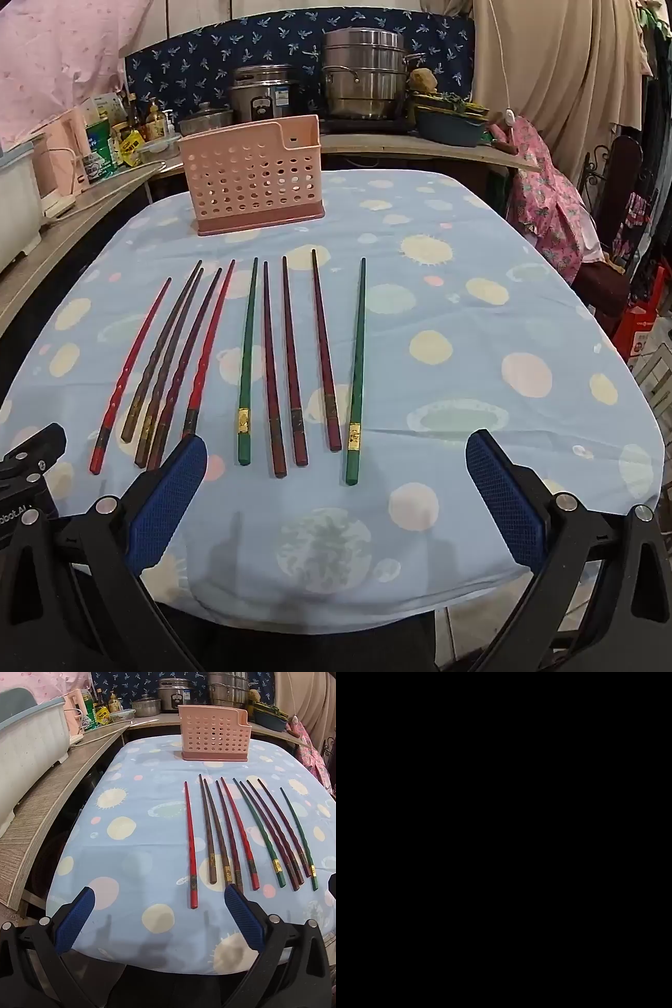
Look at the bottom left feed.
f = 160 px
How far into the scene is the bright red chopstick at pixel x=190, y=842, counting from the camera?
A) 22 cm
B) 46 cm

A)

How far into the scene is the point at x=112, y=862, counting from the camera?
A) 21 cm
B) 13 cm
C) 8 cm
D) 34 cm

A)

How far into the scene is the point at x=137, y=873, counting from the camera?
A) 20 cm
B) 31 cm

A)

How far into the scene is the point at x=116, y=928, counting from the camera?
A) 15 cm
B) 26 cm

A)

How far into the scene is the point at x=74, y=875, counting from the camera?
A) 20 cm
B) 31 cm

A)

How far into the scene is the point at x=52, y=853, counting from the camera?
A) 19 cm
B) 76 cm
C) 30 cm
D) 48 cm

D)

From this vantage point, how far off is the point at x=194, y=819?
A) 24 cm
B) 34 cm
C) 49 cm
D) 69 cm

A)

